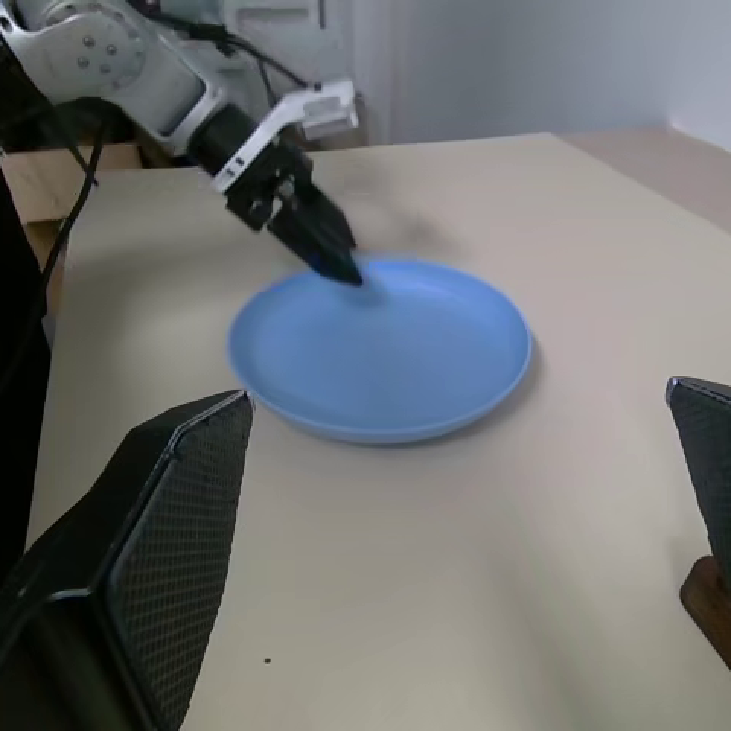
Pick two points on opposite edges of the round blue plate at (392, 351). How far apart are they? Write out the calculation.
Physical size ~ 17.8 cm
Edge pixels: (229, 351), (530, 351)
Size in pixels = 530 - 229 = 301 px
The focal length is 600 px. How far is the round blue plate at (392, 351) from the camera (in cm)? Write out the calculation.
Distance = focal length * physical size / size in pixels = 600 * 17.8 / 301 = 35.5 cm
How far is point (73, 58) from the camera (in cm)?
33.2
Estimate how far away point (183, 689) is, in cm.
7.0
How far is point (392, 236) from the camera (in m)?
0.518
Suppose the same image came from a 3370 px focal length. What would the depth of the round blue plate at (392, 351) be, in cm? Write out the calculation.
Distance = focal length * physical size / size in pixels = 3370 * 17.8 / 301 = 199.3 cm
